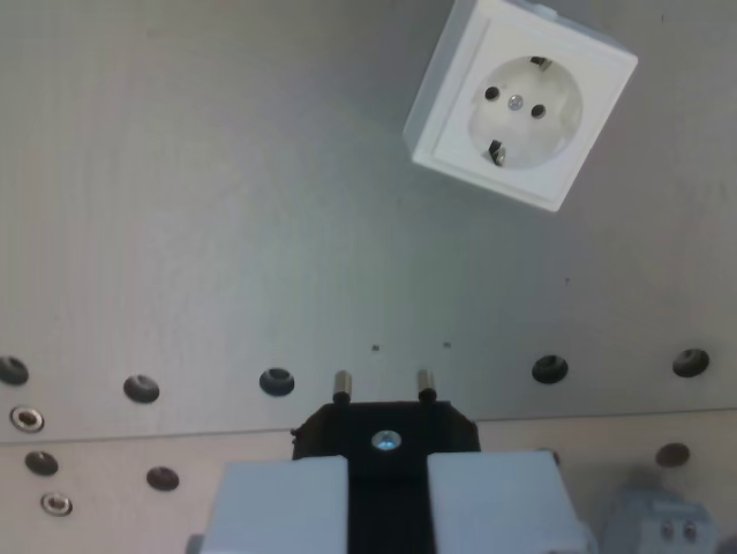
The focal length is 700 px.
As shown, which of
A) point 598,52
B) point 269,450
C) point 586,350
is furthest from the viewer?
point 269,450

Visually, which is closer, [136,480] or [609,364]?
[609,364]

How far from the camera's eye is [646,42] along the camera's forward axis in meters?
0.284

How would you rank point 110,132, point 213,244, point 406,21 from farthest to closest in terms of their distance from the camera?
point 213,244
point 110,132
point 406,21

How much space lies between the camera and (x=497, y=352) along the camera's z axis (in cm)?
34.9

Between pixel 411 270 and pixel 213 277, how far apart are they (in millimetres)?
93

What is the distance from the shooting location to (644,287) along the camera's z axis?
332mm

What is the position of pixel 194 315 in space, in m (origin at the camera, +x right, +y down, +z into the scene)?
(-0.085, 0.019, 0.342)

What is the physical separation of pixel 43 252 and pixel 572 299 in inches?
9.81

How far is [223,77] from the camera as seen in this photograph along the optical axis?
0.954ft

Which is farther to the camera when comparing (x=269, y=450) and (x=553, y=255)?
(x=269, y=450)

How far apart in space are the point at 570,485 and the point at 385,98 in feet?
0.777

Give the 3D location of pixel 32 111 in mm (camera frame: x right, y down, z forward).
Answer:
(-141, -69, 298)

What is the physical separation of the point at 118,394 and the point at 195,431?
0.145 ft

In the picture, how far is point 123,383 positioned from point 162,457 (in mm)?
51

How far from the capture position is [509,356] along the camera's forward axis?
0.350 metres

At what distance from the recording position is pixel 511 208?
315 mm

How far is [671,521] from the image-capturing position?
0.356 meters

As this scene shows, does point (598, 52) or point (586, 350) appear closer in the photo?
point (598, 52)

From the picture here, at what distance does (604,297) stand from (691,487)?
13.8cm

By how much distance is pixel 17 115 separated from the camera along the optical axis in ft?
0.980

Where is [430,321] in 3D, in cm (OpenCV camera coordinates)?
(3.0, 2.2, 34.1)

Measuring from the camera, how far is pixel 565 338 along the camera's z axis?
1.132ft
